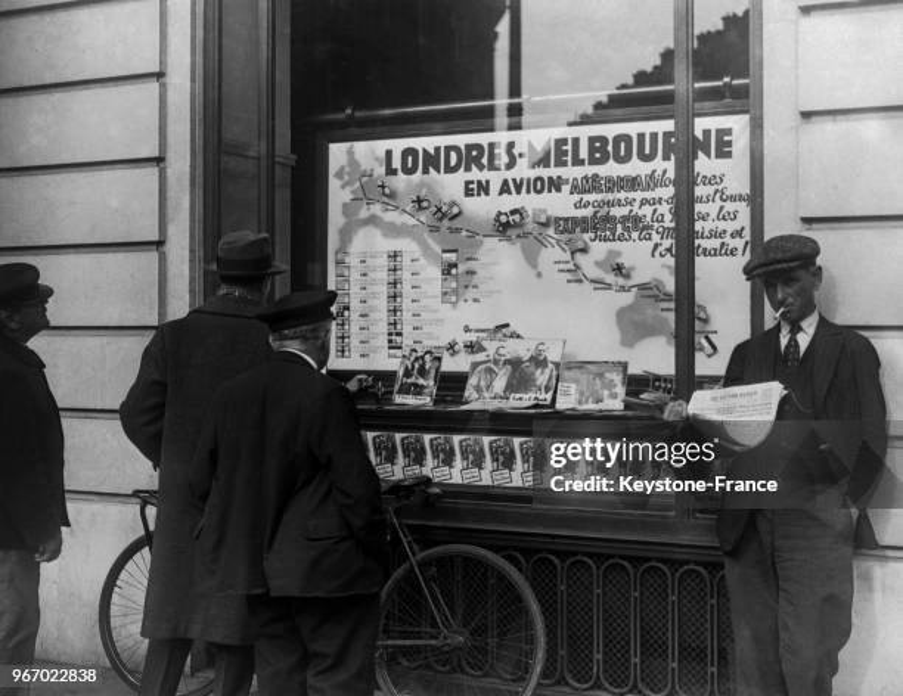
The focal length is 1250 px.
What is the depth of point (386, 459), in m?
6.602
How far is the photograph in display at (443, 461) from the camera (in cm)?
647.3
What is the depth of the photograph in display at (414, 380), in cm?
661.7
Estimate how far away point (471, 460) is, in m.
6.406
